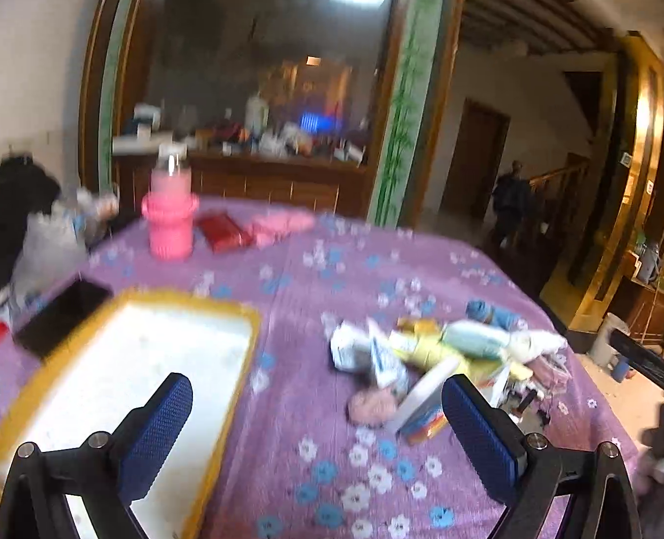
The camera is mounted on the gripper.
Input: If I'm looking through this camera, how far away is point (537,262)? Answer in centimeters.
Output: About 250.3 cm from the camera.
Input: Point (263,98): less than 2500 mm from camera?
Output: yes
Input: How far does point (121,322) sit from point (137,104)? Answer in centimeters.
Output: Roughly 137.8 cm in a straight line.
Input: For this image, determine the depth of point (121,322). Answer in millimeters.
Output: The depth is 282 mm.
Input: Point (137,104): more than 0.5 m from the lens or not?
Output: yes
